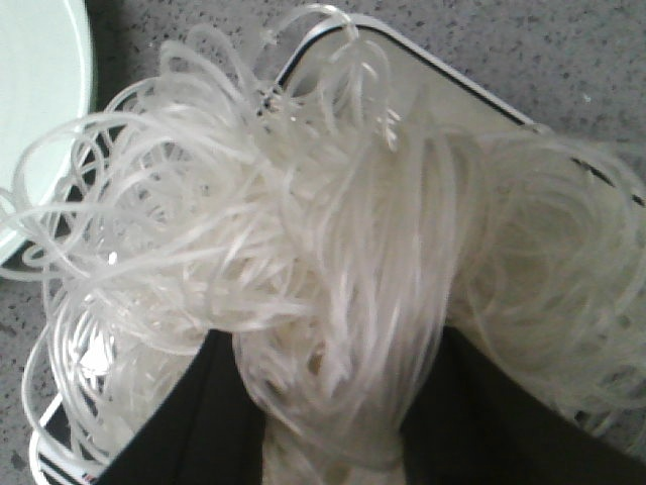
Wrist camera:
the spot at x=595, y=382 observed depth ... 0.15 m.
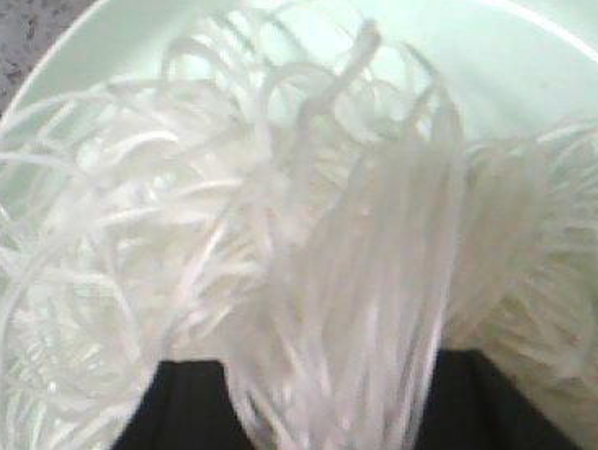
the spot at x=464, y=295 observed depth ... 0.13 m.
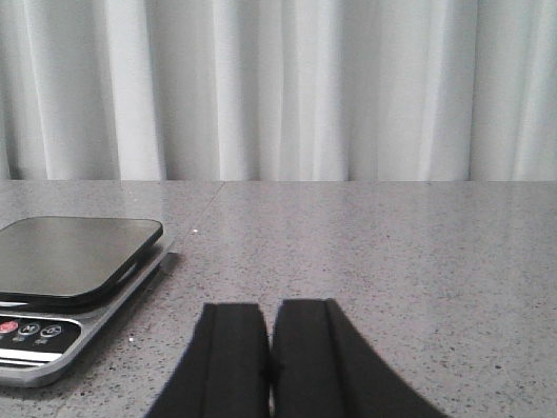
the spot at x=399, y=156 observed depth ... 0.74 m.
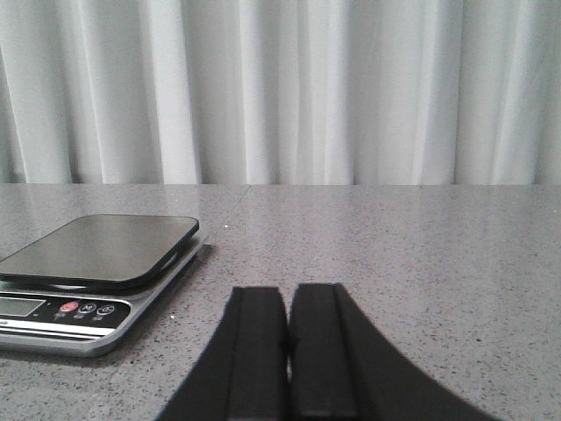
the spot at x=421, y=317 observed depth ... 0.34 m.
